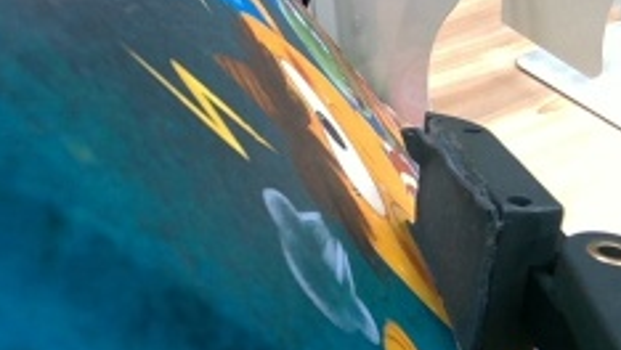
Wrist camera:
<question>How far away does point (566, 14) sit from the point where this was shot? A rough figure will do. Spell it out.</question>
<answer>twenty-eight centimetres</answer>
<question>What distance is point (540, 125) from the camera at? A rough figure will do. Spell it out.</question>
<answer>twenty-eight centimetres</answer>
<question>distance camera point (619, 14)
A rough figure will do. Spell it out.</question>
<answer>thirty-four centimetres</answer>
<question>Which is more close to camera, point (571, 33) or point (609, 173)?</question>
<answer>point (609, 173)</answer>
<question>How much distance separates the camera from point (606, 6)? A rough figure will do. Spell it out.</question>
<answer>twenty-five centimetres</answer>
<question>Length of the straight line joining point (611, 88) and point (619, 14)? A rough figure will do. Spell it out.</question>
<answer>eight centimetres</answer>
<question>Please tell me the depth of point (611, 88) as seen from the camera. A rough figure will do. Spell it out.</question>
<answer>twenty-nine centimetres</answer>
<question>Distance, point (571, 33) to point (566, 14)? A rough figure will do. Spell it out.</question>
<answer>one centimetre</answer>
